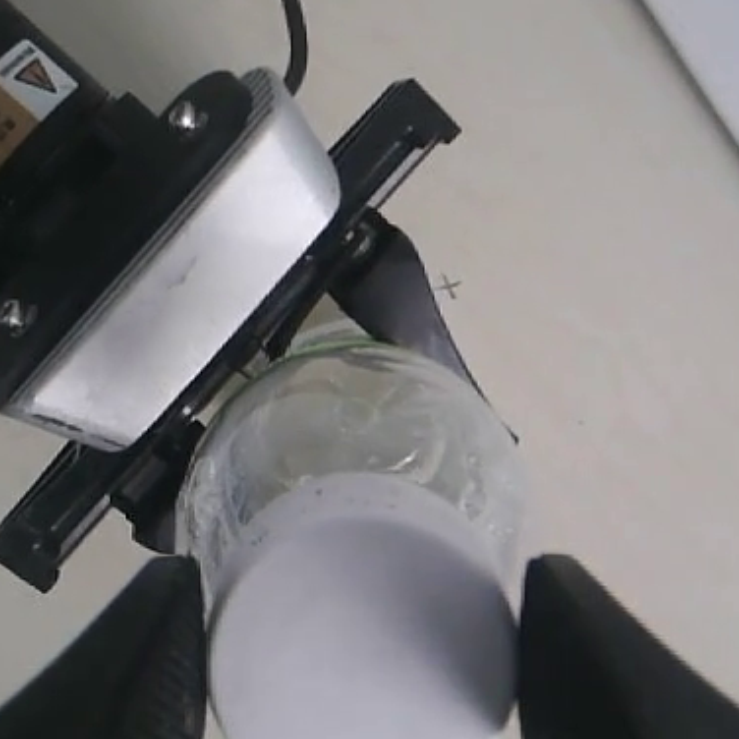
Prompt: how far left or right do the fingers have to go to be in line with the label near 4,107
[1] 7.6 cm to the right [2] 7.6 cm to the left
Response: 2

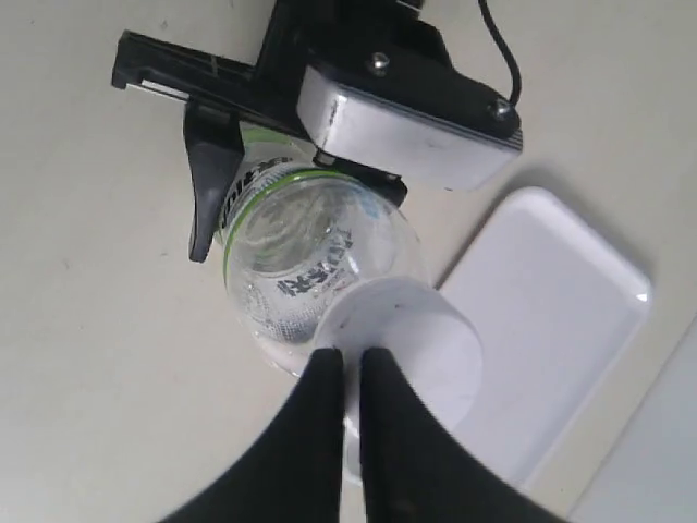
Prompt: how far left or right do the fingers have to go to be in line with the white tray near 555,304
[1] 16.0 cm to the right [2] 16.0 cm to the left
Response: 1

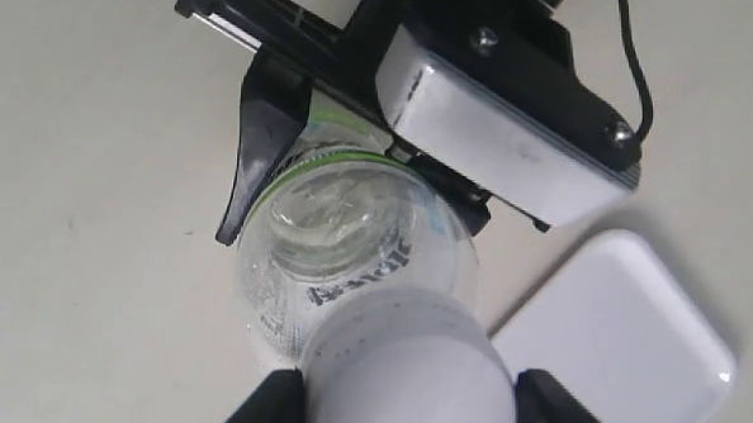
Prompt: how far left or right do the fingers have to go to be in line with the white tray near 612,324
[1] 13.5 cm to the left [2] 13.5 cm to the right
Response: 2

